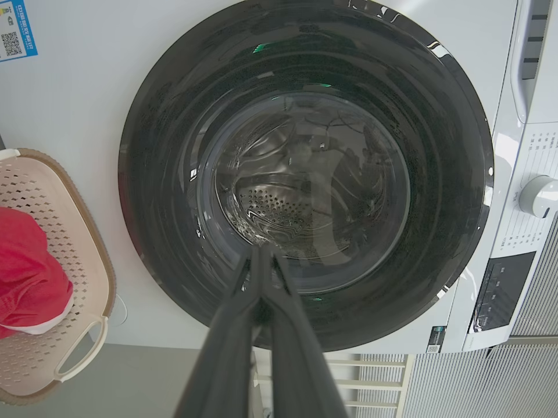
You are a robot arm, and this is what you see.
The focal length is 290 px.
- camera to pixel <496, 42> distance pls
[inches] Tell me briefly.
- Maybe 11.6 in.
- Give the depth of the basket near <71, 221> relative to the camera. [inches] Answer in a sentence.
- I'd say 15.6 in.
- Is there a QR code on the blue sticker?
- Yes, the blue sticker has a QR code on it.
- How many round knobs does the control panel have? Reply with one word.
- One
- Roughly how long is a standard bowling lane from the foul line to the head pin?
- It is 60 feet, or about 18.3 metres, long.
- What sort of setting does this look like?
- A home laundry area
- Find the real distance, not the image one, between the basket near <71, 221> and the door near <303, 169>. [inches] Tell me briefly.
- Roughly 13.5 in in a straight line.
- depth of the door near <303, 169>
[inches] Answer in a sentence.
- The depth is 15.6 in.
